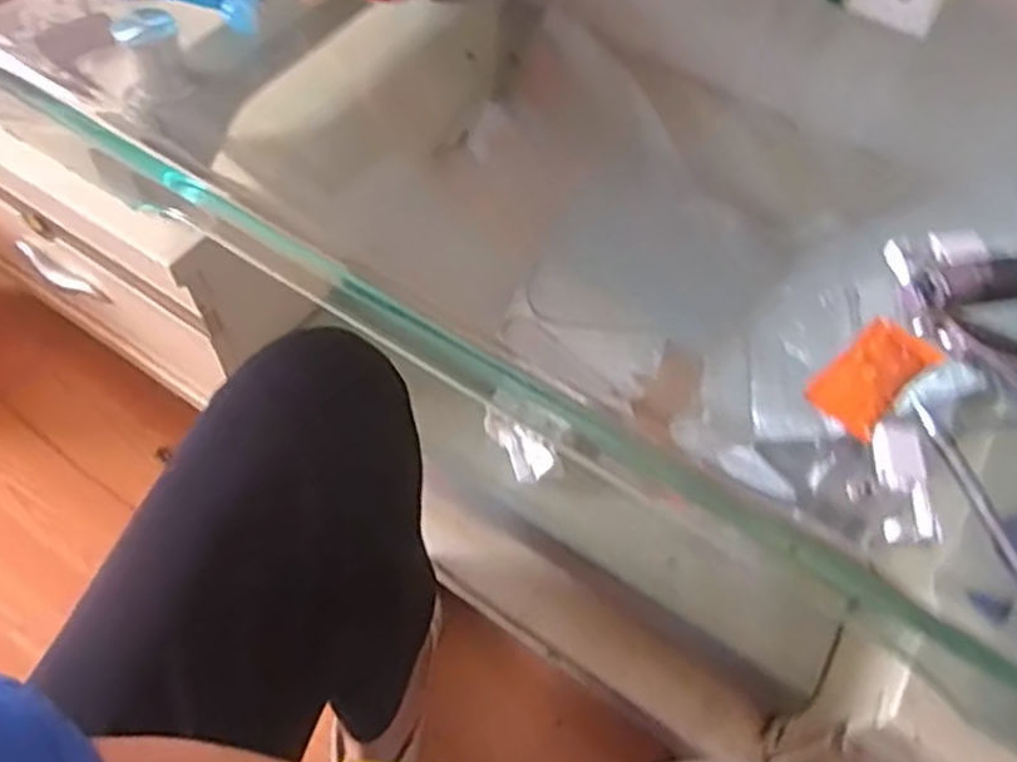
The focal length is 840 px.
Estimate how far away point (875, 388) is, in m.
0.434
